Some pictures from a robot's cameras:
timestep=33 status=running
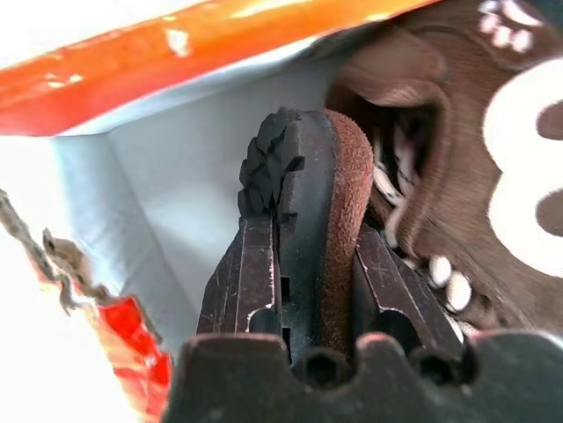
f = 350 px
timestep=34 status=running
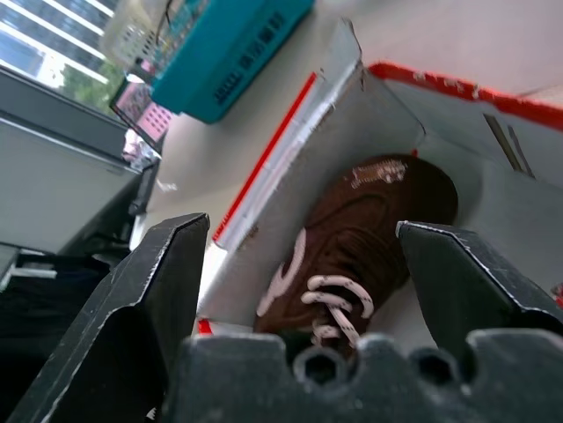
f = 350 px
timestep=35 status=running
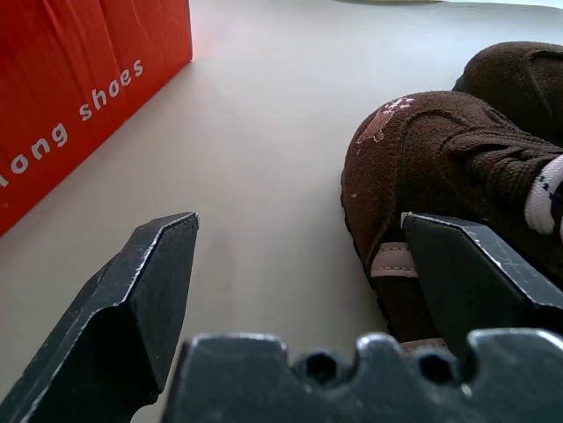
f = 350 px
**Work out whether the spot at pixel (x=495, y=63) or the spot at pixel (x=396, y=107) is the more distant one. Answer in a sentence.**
In terms of distance to the camera, between the spot at pixel (x=495, y=63) and the spot at pixel (x=396, y=107) the larger belongs to the spot at pixel (x=495, y=63).

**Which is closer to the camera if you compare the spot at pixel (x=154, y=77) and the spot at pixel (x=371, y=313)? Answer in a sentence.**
Measured from the camera, the closer of the spot at pixel (x=154, y=77) and the spot at pixel (x=371, y=313) is the spot at pixel (x=371, y=313).

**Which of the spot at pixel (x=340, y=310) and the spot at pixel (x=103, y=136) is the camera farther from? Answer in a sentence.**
In terms of distance to the camera, between the spot at pixel (x=340, y=310) and the spot at pixel (x=103, y=136) the larger belongs to the spot at pixel (x=103, y=136).

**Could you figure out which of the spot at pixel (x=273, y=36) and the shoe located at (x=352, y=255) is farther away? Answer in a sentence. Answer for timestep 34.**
From the camera's viewpoint, the farther of the spot at pixel (x=273, y=36) and the shoe located at (x=352, y=255) is the spot at pixel (x=273, y=36).

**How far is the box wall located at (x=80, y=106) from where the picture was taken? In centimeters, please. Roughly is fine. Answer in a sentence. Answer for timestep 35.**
The picture puts the box wall located at (x=80, y=106) at a depth of 16 cm.

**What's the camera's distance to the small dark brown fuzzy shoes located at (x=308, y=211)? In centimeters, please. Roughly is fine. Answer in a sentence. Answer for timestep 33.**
Along the camera's viewing axis, the small dark brown fuzzy shoes located at (x=308, y=211) is 8 cm out.

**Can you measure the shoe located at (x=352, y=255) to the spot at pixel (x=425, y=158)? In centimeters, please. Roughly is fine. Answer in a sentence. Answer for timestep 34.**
The spot at pixel (x=425, y=158) lies at a distance from the shoe located at (x=352, y=255) of about 7 cm.

